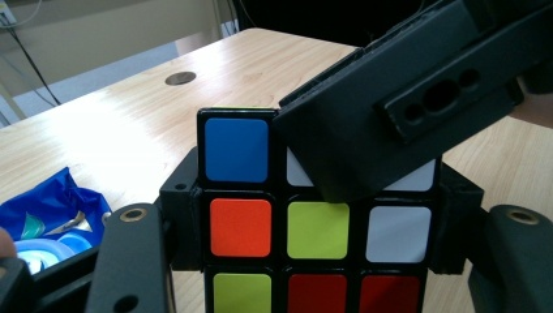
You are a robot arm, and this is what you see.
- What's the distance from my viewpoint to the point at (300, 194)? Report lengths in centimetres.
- 7.5 centimetres
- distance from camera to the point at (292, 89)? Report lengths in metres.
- 0.390 metres
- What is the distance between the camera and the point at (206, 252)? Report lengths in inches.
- 3.1 inches
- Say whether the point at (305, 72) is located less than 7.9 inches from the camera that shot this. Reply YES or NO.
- NO
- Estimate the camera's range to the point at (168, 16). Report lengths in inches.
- 61.6 inches
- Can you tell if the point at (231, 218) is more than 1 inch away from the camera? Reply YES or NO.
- YES
